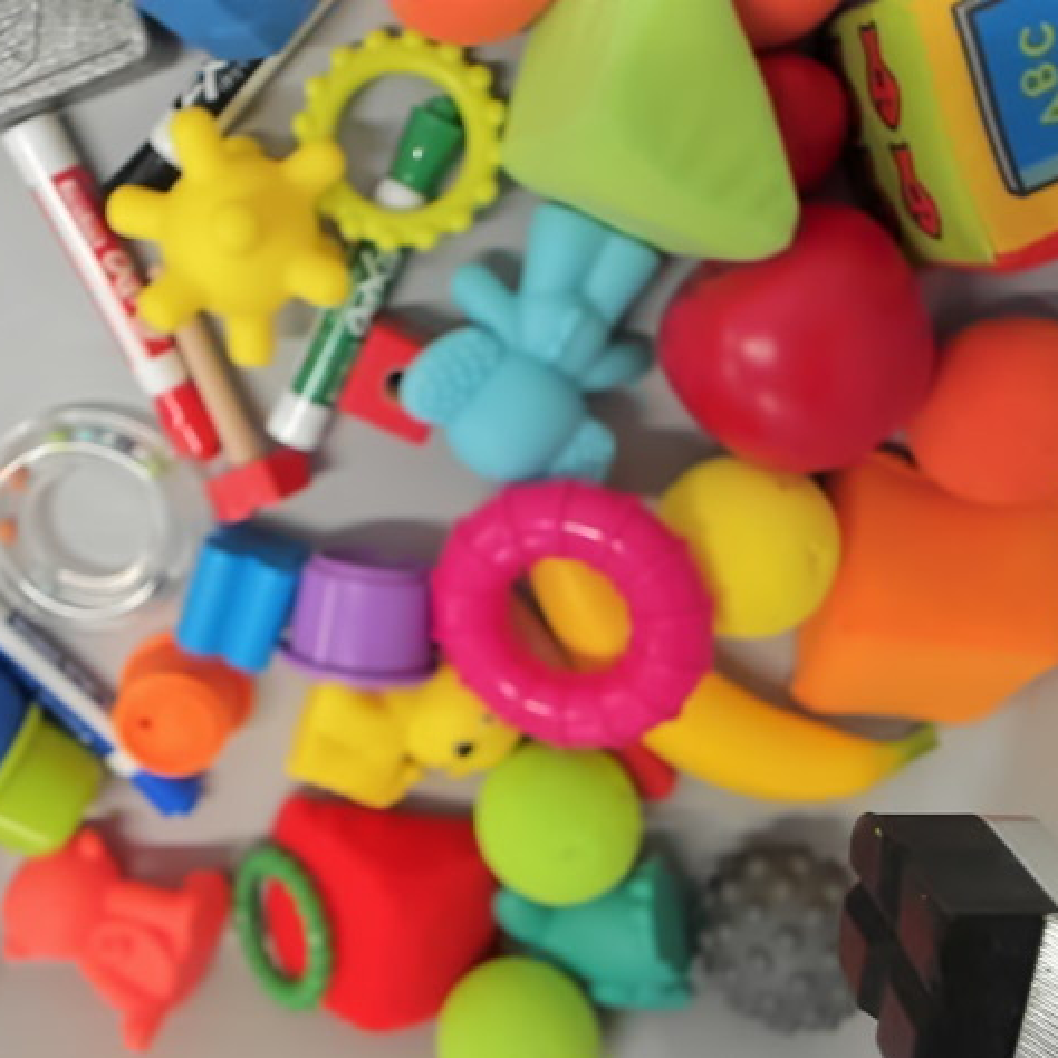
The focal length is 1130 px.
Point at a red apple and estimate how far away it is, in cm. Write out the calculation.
Pixel: (795, 335)
Edge pixels: (750, 263), (869, 450)
Apparent span = √((869 - 750)² + (450 - 263)²) = 222 px
Actual span ≈ 6.7 cm
Distance = focal length · actual span / apparent span = 1130 · 6.7 / 222 = 34.1 cm
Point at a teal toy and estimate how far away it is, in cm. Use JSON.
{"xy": [623, 936], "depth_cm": 41.8}
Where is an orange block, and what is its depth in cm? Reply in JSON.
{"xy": [931, 590], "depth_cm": 37.6}
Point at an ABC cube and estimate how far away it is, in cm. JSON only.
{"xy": [992, 112], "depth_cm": 29.4}
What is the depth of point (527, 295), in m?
0.365
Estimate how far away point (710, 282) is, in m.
0.347
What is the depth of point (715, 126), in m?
0.298
